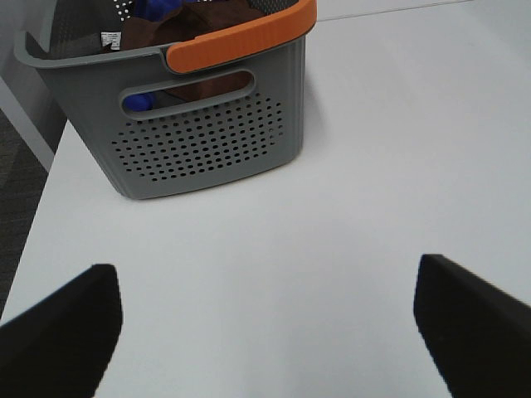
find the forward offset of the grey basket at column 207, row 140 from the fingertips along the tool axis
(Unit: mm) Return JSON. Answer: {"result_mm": 301}
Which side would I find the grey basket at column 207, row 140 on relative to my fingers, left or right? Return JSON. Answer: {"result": "left"}
